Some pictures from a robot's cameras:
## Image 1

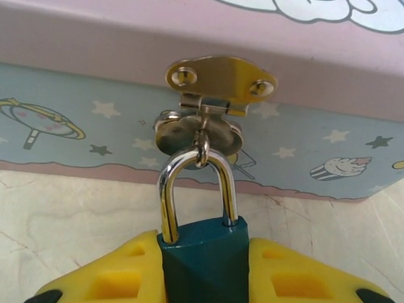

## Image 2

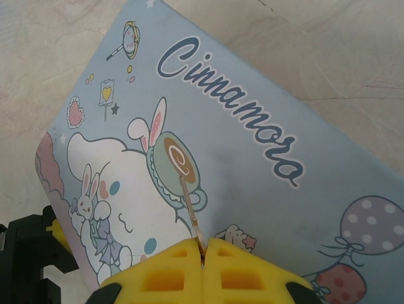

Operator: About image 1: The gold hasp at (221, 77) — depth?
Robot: 6.2 cm
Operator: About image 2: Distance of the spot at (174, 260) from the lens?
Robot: 7.5 cm
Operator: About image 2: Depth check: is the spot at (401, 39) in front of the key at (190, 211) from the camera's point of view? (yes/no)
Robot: No
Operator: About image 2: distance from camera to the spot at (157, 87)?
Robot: 12.1 cm
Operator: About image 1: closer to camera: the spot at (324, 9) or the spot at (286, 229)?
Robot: The spot at (324, 9)
